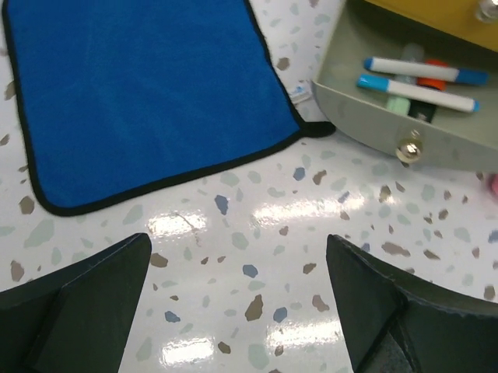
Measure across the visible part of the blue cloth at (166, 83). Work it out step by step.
True size ≈ 28.0 cm
Endpoints: (19, 111), (269, 64)
Size in pixels = √((269 − 19)² + (111 − 64)²) = 254 px
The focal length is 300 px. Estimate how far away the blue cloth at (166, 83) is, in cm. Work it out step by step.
Depth = focal length × true size / size in pixels = 300 × 28.0 / 254 = 33.1 cm
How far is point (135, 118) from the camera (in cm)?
32.7
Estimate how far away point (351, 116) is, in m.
0.270
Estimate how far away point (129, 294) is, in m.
0.122
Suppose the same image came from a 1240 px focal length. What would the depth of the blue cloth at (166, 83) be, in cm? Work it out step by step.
Depth = focal length × true size / size in pixels = 1240 × 28.0 / 254 = 136.7 cm
